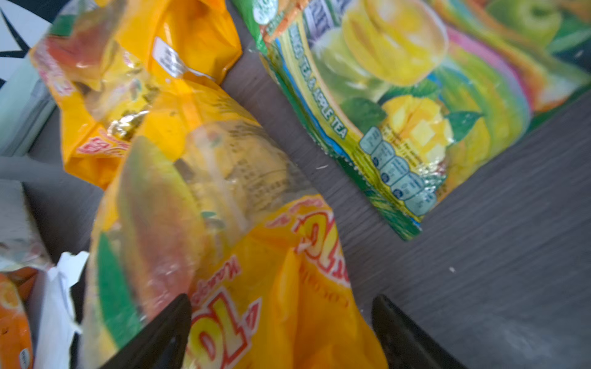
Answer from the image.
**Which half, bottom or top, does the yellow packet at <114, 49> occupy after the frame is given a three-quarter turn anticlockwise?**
top

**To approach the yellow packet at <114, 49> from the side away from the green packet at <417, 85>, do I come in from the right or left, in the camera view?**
left

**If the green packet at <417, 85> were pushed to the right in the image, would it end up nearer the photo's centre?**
no

